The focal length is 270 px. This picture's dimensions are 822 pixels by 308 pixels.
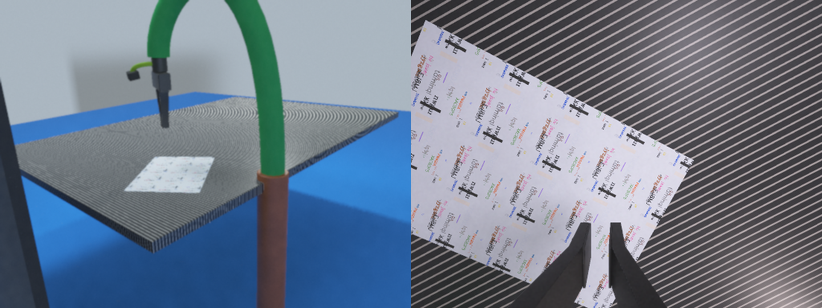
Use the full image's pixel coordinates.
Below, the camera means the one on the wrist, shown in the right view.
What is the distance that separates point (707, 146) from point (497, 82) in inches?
8.83

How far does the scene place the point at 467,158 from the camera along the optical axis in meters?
0.281

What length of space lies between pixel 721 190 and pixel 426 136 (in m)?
0.314

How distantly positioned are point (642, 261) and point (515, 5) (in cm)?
29.8

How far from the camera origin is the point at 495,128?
0.276 metres

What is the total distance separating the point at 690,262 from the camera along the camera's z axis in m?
0.306

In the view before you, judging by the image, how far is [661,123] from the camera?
277 mm

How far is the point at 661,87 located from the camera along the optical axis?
0.271 m

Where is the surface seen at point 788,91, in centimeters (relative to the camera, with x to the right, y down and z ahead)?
(18.1, -6.5, 27.3)

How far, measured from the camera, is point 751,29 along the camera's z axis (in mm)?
262

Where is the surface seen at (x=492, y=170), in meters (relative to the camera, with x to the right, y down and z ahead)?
(-0.129, 0.017, 0.284)

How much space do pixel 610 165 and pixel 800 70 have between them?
8.75 inches

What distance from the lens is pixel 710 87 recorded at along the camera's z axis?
0.890 feet

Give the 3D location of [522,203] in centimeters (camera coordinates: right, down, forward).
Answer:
(-10.1, 5.3, 29.0)

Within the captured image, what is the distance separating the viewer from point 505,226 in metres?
0.295

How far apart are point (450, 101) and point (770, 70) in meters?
0.326

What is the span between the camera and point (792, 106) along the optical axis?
10.85 inches
